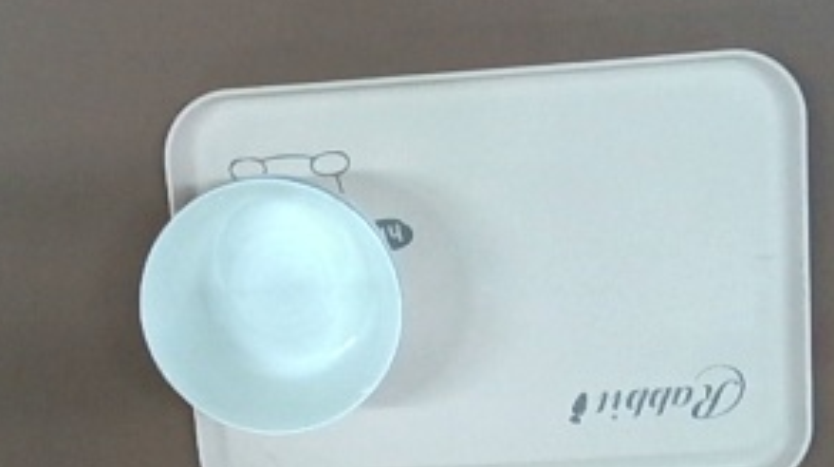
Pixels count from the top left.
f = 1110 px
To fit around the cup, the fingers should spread 0.120 m.
